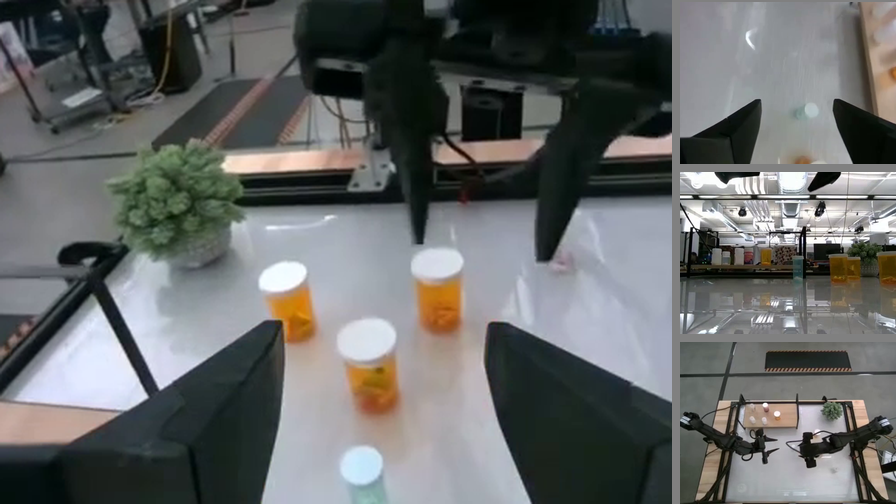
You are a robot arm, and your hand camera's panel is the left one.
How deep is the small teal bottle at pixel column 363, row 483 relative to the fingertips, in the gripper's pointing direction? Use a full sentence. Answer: The approach-axis offset between the TCP and the small teal bottle at pixel column 363, row 483 is 5.7 in.
